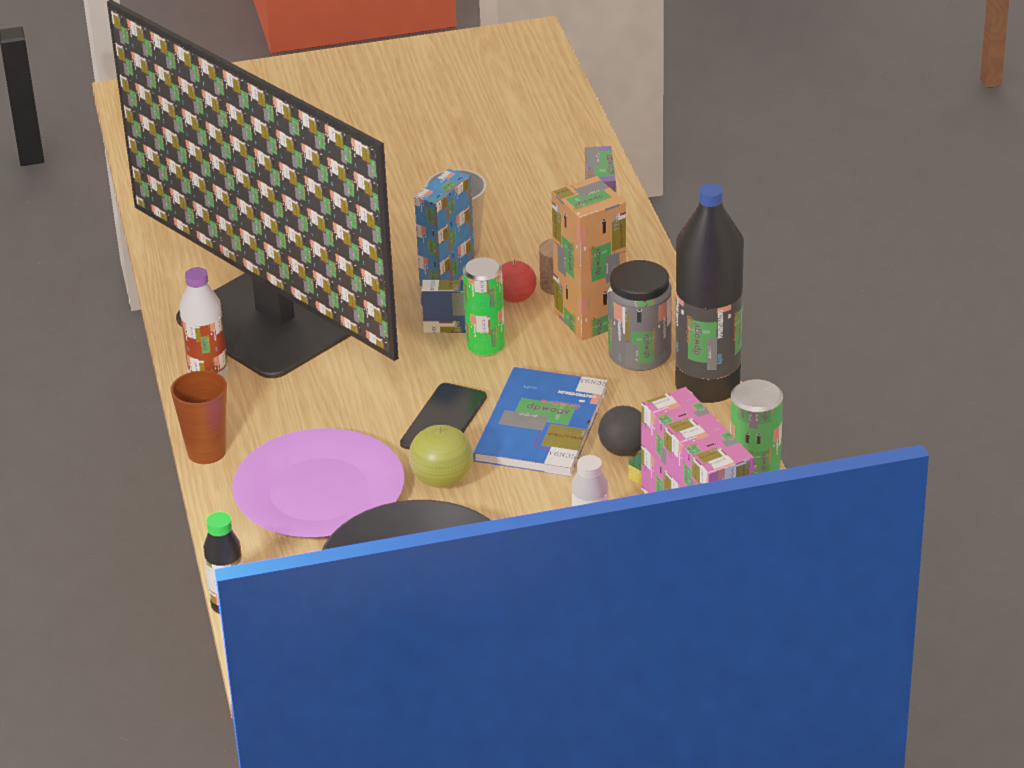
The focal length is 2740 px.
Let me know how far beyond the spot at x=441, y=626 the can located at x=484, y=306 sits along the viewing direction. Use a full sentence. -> Along the depth axis, the can located at x=484, y=306 lies beyond the spot at x=441, y=626 by 0.73 m.
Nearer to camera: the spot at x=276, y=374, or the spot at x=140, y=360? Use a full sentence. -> Between the spot at x=276, y=374 and the spot at x=140, y=360, the lens is nearest to the spot at x=276, y=374.
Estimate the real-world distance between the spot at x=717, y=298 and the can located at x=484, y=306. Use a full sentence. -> The spot at x=717, y=298 and the can located at x=484, y=306 are 0.34 m apart.
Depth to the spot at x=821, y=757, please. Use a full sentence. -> The depth at the spot at x=821, y=757 is 3.24 m.
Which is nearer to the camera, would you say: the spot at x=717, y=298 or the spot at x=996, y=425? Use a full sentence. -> The nearer to the camera, of the spot at x=717, y=298 and the spot at x=996, y=425, is the spot at x=717, y=298.
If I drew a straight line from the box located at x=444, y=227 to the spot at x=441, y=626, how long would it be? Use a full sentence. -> The vector from the box located at x=444, y=227 to the spot at x=441, y=626 has a length of 0.93 m.
